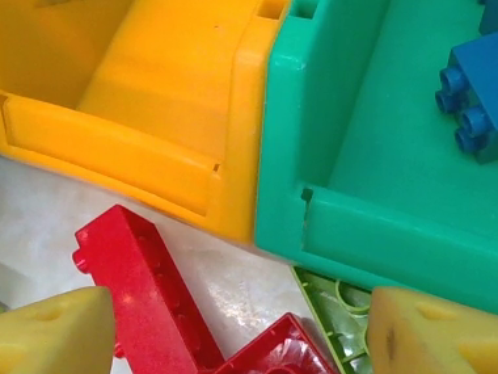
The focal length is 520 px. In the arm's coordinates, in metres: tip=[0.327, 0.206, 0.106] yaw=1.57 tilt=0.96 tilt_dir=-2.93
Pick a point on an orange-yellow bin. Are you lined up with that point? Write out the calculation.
Orange-yellow bin: pixel (121, 152)
Going straight down, the gripper lands at: (309, 341)
Error right in the picture ≈ -0.058 m
Error up in the picture ≈ 0.061 m
Picture right, in the arm's axes = (cos(yaw), sin(yaw)) = (cos(1.57), sin(1.57)) = (0.001, 1.000)
Picture up, in the arm's axes = (-sin(yaw), cos(yaw)) = (-1.000, 0.001)
Move = error right · picture right + error up · picture up = -0.058 · (0.001, 1.000) + 0.061 · (-1.000, 0.001) = (-0.061, -0.058) m
Target = tip + move = (0.327, 0.206) + (-0.061, -0.058) = (0.266, 0.148) m
Length of the move = √((-0.061)² + (-0.058)²) = 0.084 m
Lined up (within 0.02 m)? 0.084 ≥ 0.02, so no
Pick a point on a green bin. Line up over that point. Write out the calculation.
Green bin: pixel (344, 74)
Going straight down, the gripper lands at: (309, 341)
Error right in the picture ≈ 0.021 m
Error up in the picture ≈ 0.081 m
Picture right, in the arm's axes = (cos(yaw), sin(yaw)) = (cos(1.57), sin(1.57)) = (0.001, 1.000)
Picture up, in the arm's axes = (-sin(yaw), cos(yaw)) = (-1.000, 0.001)
Move = error right · picture right + error up · picture up = 0.021 · (0.001, 1.000) + 0.081 · (-1.000, 0.001) = (-0.081, 0.021) m
Target = tip + move = (0.327, 0.206) + (-0.081, 0.021) = (0.246, 0.227) m
Length of the move = √((-0.081)² + 0.021²) = 0.084 m
Already lined up (within 0.02 m)? 0.084 ≥ 0.02, so no
